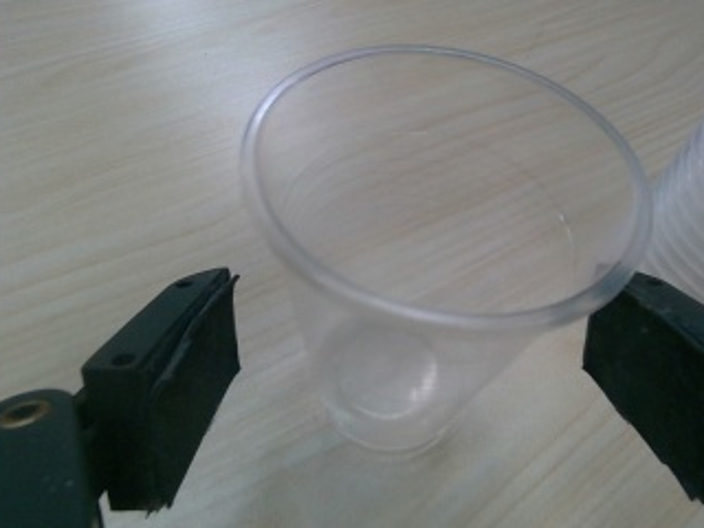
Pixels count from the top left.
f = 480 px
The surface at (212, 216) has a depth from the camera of 19 cm.
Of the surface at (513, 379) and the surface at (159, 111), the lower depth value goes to the surface at (513, 379).
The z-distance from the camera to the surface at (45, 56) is 25 cm.
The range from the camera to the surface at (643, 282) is 9 cm.
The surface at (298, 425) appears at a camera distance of 15 cm.
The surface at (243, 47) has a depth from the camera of 27 cm.
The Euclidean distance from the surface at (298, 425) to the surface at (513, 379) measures 7 cm.
